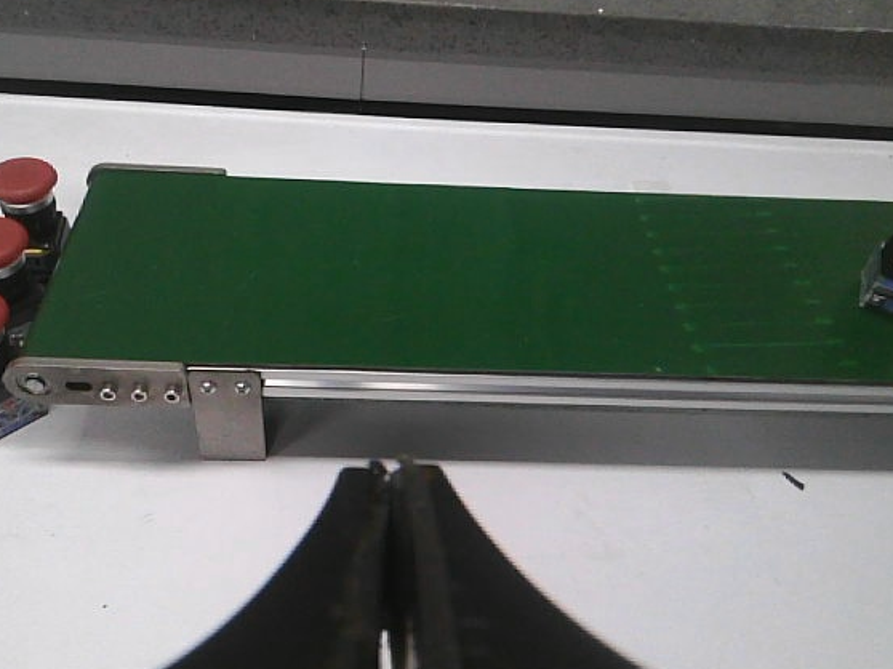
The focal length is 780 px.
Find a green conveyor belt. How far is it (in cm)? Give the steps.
Pixel: (189, 268)
Edges: (62, 263), (856, 297)
Size in pixels = √((856 - 62)² + (297 - 263)²) = 795 px
True size ≈ 41.6 cm
Depth = focal length × true size / size in pixels = 780 × 41.6 / 795 = 40.8 cm
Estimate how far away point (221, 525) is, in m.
0.382
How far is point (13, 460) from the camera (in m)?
0.400
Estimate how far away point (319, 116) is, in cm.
64.5
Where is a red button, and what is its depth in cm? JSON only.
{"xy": [20, 181], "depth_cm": 43.9}
